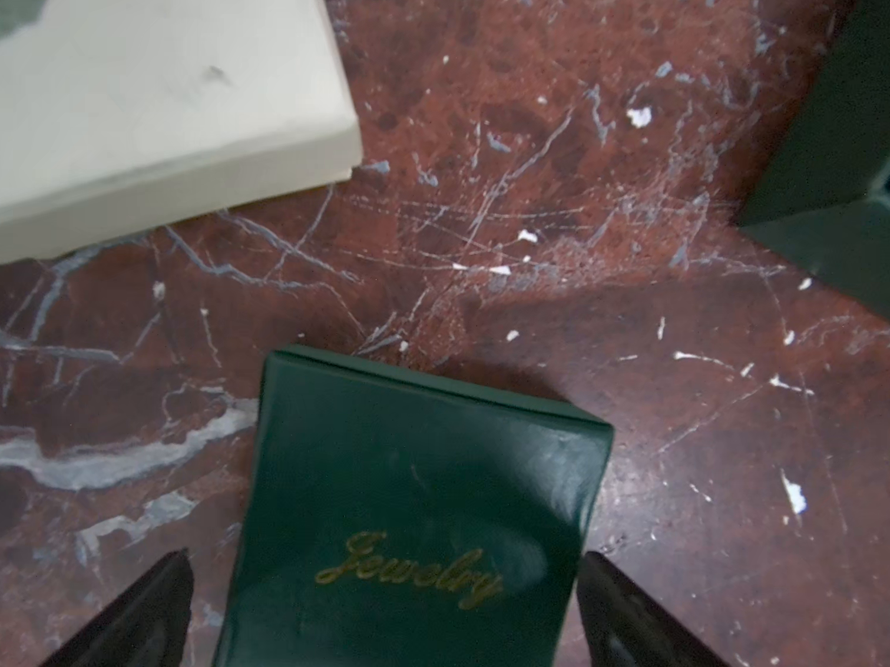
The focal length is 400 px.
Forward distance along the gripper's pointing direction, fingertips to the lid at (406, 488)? Approx. 6 mm.
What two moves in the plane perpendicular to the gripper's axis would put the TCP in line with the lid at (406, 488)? Right: 4 mm; up: 20 mm.
